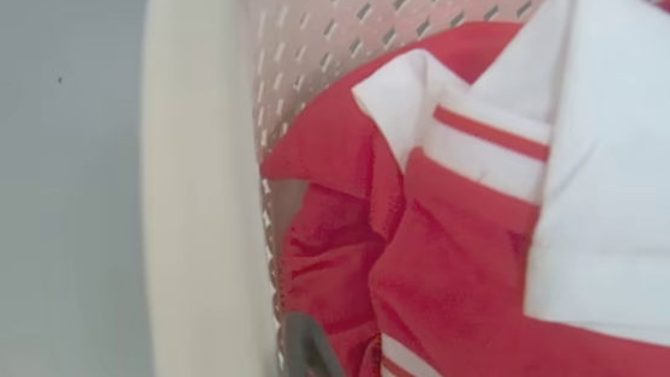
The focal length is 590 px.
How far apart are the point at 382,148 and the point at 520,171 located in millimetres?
41

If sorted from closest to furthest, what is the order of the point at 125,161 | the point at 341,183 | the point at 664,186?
the point at 664,186 → the point at 341,183 → the point at 125,161

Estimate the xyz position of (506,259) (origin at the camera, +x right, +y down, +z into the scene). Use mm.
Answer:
(40, 17, 146)

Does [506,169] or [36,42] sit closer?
[506,169]

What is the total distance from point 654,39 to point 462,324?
0.254 ft

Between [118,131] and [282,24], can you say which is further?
[118,131]

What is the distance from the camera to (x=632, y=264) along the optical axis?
13.3 centimetres

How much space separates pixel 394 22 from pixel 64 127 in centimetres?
12.3

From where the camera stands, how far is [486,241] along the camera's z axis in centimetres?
14.8

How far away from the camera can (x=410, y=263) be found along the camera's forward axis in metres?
0.16

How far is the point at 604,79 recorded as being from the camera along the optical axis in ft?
0.45

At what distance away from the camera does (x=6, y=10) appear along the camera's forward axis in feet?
0.70

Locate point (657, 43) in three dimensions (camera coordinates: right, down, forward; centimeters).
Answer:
(6.9, -3.1, 13.8)

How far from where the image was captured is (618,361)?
0.13m

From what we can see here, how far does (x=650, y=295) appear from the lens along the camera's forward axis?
132 mm

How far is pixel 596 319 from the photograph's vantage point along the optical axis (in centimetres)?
13.3

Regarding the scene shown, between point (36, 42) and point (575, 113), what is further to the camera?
point (36, 42)

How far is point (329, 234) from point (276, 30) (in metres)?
0.06

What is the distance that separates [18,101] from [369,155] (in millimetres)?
133

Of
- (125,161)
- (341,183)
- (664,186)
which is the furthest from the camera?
(125,161)

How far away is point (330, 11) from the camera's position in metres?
0.16

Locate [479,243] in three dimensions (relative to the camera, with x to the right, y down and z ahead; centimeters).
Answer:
(3.5, 1.4, 15.0)

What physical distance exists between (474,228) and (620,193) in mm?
32
